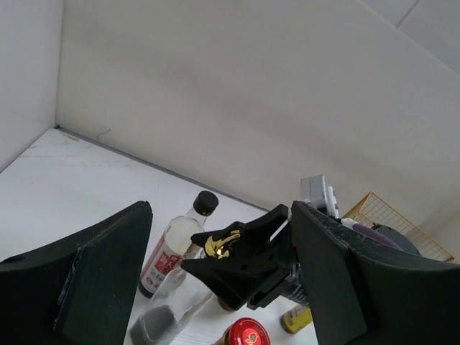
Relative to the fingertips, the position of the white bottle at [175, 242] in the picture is lower.
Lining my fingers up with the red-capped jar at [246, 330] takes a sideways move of 2.7 centimetres to the right.
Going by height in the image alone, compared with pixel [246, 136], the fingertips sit lower.
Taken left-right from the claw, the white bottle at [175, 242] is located 7.9 centimetres to the left.
